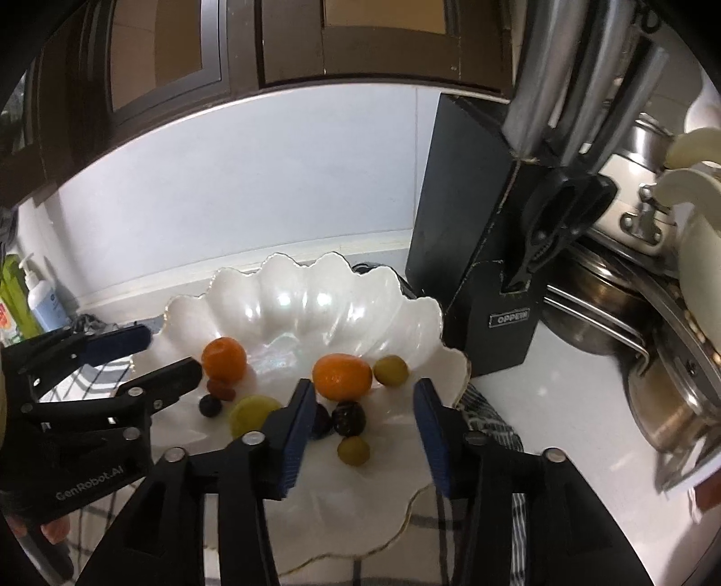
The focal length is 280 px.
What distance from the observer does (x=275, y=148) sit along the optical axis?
0.253m

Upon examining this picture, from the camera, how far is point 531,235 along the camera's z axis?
134 millimetres

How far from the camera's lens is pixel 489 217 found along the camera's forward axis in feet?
0.467

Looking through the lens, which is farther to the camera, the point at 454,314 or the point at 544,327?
the point at 544,327

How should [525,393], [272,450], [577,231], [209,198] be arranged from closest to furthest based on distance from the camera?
[272,450]
[577,231]
[525,393]
[209,198]

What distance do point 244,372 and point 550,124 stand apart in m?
0.295

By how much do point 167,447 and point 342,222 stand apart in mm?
306

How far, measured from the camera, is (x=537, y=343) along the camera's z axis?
0.271 m

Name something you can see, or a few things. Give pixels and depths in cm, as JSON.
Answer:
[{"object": "white scalloped bowl", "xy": [307, 294], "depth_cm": 28.6}, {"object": "small red-brown fruit", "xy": [219, 388], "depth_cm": 21.7}, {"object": "black knife block", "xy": [478, 253], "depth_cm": 16.8}]

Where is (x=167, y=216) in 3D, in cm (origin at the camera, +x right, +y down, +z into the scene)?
(-24.5, -11.7, 26.7)

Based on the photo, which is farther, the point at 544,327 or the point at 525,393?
the point at 544,327

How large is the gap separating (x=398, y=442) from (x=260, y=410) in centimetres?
9.8

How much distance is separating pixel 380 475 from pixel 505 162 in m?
0.199

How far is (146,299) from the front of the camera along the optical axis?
0.311 m

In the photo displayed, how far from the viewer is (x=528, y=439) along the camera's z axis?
0.189 meters

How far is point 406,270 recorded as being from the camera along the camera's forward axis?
0.343 metres

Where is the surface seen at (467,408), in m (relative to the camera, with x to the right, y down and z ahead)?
(0.087, 0.083, 0.214)

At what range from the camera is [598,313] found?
205 millimetres
